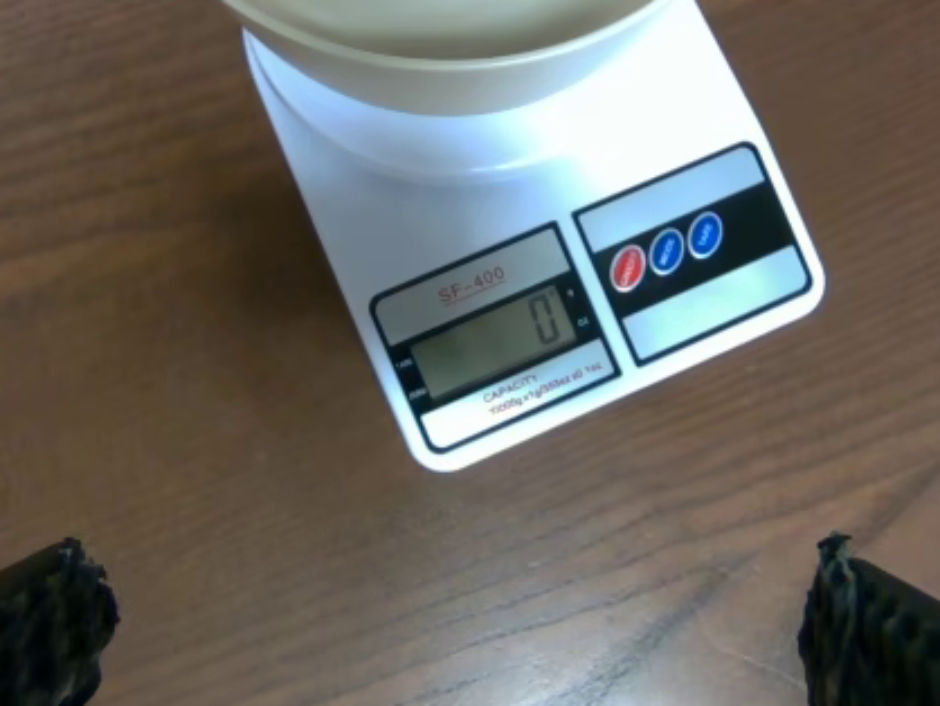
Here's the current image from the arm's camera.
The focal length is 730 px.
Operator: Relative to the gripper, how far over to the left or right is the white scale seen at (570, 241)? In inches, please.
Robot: right: 1.4 in
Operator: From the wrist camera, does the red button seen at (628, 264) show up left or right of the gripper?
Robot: right
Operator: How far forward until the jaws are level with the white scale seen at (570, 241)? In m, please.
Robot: 0.160 m
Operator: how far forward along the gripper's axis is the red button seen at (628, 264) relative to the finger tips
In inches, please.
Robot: 6.2 in
